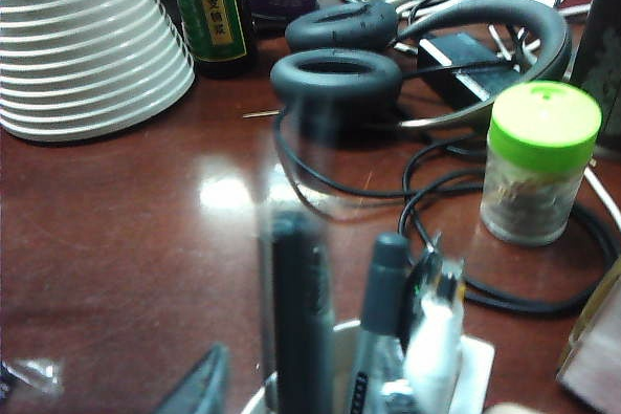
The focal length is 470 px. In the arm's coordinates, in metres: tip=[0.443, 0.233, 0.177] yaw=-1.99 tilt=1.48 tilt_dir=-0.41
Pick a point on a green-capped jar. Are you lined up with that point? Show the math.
Green-capped jar: at (546, 123)
Spot straight below the gripper: (301, 379)
Gap right in the image: about 0.103 m
Gap up in the image: about 0.145 m
Image right, in the arm's axes = (cos(yaw), sin(yaw)) = (cos(-1.99), sin(-1.99)) = (-0.407, -0.913)
Image up, in the arm's axes = (-sin(yaw), cos(yaw)) = (0.913, -0.407)
Move = gap right * image right + gap up * image up = 0.103 * (-0.407, -0.913) + 0.145 * (0.913, -0.407) = (0.090, -0.153) m
Goal = tip + move = (0.443, 0.233) + (0.090, -0.153) = (0.533, 0.080) m
Distance to move = sqrt(0.090^2 + (-0.153)^2) = 0.178 m
Lined up (within 0.02 m)? 0.178 >= 0.02, so no
